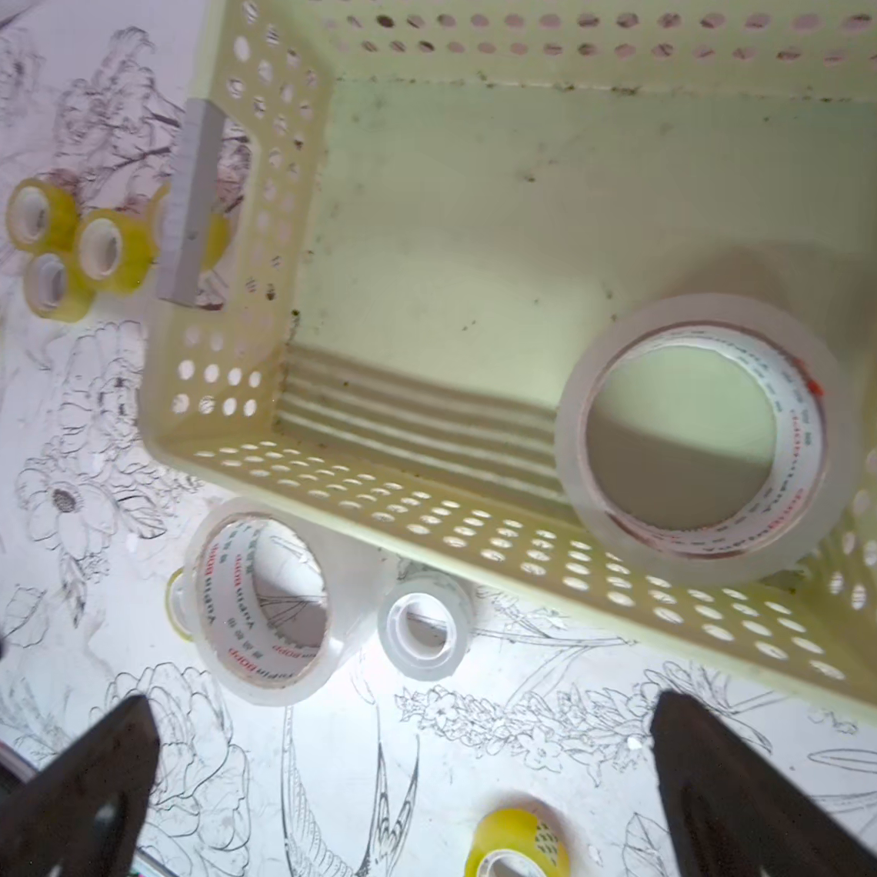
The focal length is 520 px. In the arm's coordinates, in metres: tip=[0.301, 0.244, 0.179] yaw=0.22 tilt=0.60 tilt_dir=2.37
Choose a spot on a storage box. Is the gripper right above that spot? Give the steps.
Storage box: at (481, 532)
Where the gripper would land: (499, 601)
Gap right in the image: about -0.014 m
Gap up in the image: about 0.016 m
Image right, in the arm's axes = (cos(yaw), sin(yaw)) = (cos(0.22), sin(0.22)) = (0.976, 0.218)
Image up, in the arm's axes = (-sin(yaw), cos(yaw)) = (-0.218, 0.976)
Move = gap right * image right + gap up * image up = -0.014 * (0.976, 0.218) + 0.016 * (-0.218, 0.976) = (-0.017, 0.013) m
Goal = tip + move = (0.301, 0.244) + (-0.017, 0.013) = (0.284, 0.257) m
Distance to move = sqrt((-0.017)^2 + 0.013^2) = 0.021 m
Lined up (within 0.02 m)? 0.021 >= 0.02, so no
